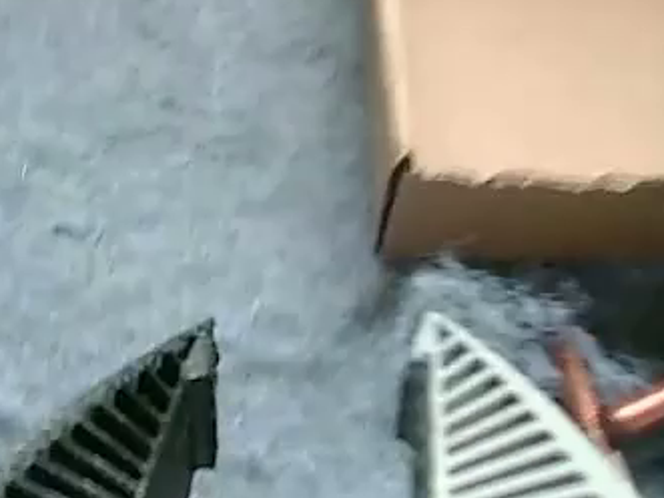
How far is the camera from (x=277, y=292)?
0.228 m

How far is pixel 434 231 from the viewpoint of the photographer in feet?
0.704

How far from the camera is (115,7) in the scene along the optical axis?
0.268m

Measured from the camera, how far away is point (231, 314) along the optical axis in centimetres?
22.4

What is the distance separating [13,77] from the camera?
0.834ft

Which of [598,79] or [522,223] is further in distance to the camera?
[598,79]

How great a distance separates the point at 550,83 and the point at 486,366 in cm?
16.5

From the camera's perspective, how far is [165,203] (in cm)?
23.8

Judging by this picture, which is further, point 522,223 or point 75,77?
point 75,77

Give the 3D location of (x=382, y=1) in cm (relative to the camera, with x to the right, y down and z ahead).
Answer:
(1.2, -5.8, 21.2)

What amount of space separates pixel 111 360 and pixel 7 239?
4.5 centimetres

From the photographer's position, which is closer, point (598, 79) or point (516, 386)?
point (516, 386)

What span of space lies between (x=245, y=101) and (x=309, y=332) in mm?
72

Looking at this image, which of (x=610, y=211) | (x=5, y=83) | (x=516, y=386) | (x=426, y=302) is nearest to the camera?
(x=516, y=386)

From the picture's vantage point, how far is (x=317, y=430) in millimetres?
212

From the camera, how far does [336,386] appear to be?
21.7cm

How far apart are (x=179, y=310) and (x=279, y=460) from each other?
45mm

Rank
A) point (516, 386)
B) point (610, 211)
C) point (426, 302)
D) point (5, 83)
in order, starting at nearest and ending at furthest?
point (516, 386) < point (610, 211) < point (426, 302) < point (5, 83)

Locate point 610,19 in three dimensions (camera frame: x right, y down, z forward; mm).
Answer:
(82, -68, 272)

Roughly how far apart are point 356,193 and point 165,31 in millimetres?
78

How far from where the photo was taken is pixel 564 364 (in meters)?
0.220

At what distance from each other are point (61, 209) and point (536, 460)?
0.169 metres

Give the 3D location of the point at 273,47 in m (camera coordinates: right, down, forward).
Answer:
(-0.017, -0.059, 0.264)
